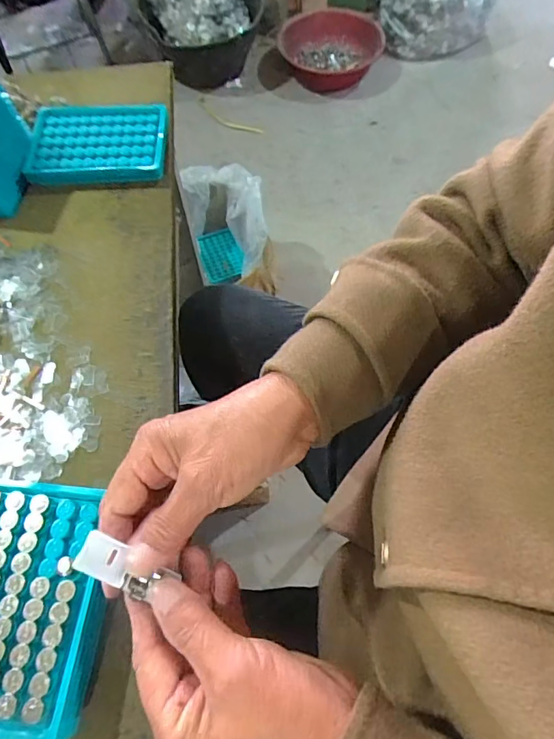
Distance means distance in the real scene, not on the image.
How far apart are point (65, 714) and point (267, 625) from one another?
27.5cm

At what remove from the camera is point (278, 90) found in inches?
65.58

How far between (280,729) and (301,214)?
1356 mm

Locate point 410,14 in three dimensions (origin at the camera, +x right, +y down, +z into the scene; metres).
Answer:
(0.471, -1.251, 1.654)

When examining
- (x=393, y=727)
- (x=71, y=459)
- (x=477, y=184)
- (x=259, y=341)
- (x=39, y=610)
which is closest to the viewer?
(x=393, y=727)

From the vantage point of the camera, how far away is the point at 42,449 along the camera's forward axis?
0.34 metres

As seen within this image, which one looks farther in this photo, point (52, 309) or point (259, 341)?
point (259, 341)

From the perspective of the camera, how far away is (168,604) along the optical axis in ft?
0.77

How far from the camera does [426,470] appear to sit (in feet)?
0.74

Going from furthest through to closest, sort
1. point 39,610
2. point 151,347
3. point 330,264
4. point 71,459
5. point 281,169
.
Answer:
1. point 281,169
2. point 330,264
3. point 151,347
4. point 71,459
5. point 39,610

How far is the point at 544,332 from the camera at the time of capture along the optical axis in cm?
17.5

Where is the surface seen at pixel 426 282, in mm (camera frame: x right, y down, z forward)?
(91, -53, 284)

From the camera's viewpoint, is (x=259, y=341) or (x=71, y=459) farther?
(x=259, y=341)

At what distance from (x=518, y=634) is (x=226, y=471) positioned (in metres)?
0.14

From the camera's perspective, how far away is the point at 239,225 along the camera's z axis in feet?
3.29

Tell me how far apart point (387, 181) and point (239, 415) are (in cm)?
137.7

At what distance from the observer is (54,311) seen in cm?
39.3

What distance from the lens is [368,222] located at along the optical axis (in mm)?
1390

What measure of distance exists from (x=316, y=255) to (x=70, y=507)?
1.14 meters

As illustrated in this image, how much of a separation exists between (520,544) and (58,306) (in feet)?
1.22

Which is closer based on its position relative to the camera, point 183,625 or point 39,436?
point 183,625

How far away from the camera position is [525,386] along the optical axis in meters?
0.18

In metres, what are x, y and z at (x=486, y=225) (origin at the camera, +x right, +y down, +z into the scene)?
(0.127, -0.088, 0.285)
